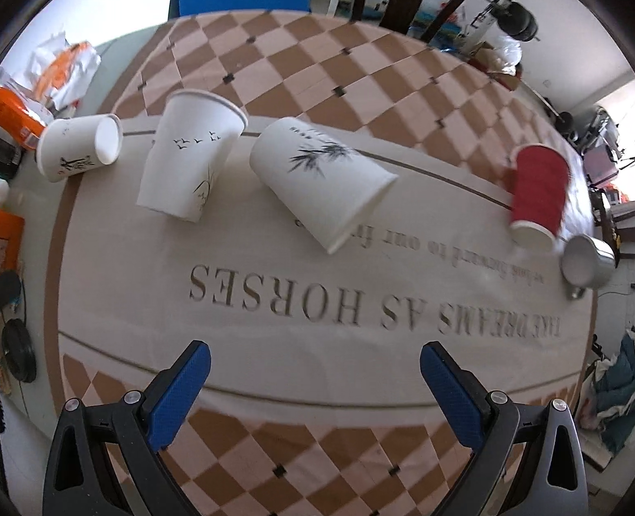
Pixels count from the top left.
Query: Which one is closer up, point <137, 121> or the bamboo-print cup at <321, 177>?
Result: The bamboo-print cup at <321, 177>
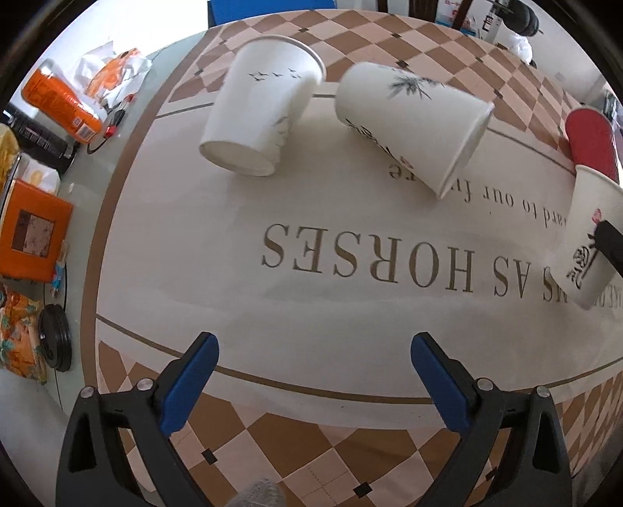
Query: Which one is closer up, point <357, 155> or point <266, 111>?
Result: Point <266, 111>
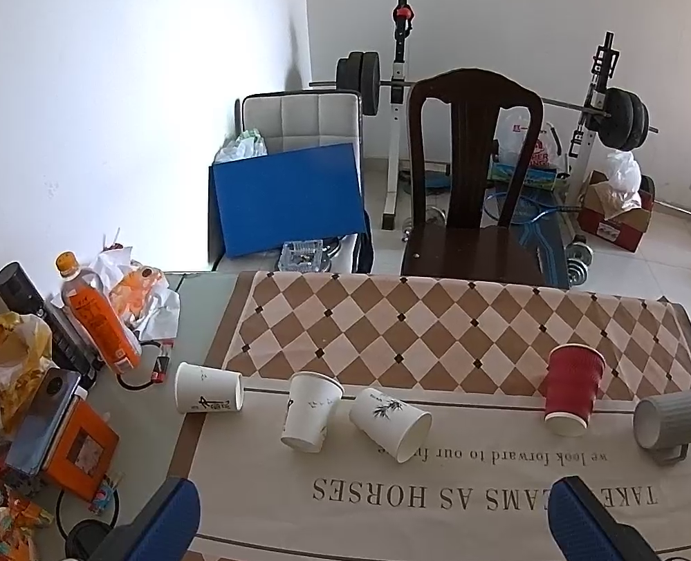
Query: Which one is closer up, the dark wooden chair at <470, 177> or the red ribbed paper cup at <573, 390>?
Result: The red ribbed paper cup
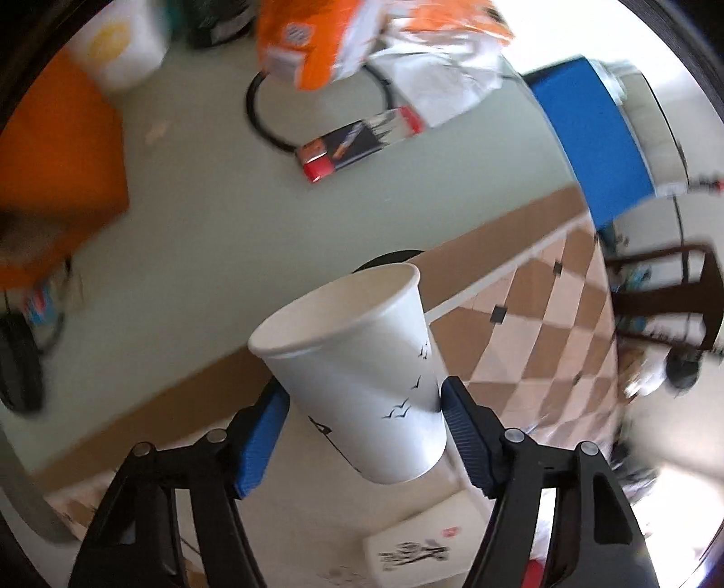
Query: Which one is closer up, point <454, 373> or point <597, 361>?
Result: Point <454, 373>
